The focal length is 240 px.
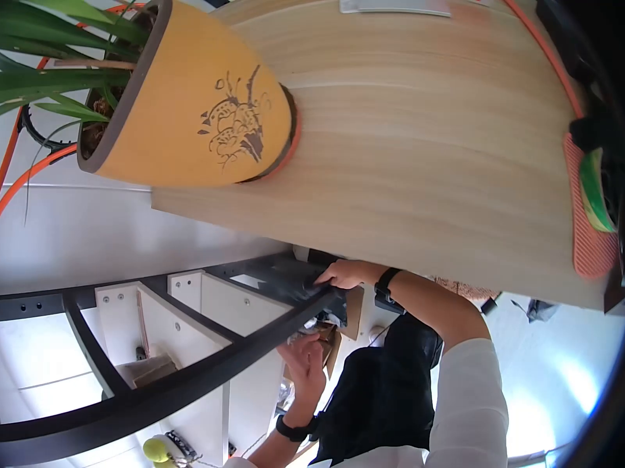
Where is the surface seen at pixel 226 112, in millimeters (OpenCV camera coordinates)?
(-52, -78, 131)

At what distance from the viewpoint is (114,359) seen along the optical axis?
0.947 ft

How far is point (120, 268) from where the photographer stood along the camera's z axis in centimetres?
32.6

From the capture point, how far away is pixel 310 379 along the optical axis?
1.145 ft

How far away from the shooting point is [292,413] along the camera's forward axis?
32.9 centimetres

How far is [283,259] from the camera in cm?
88.9

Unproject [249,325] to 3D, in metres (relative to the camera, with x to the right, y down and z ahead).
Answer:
(-0.120, 0.183, 0.439)

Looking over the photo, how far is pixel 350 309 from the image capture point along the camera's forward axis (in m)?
0.749

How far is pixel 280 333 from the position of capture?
1.191 feet

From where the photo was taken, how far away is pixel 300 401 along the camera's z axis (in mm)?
336

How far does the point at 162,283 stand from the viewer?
422 millimetres
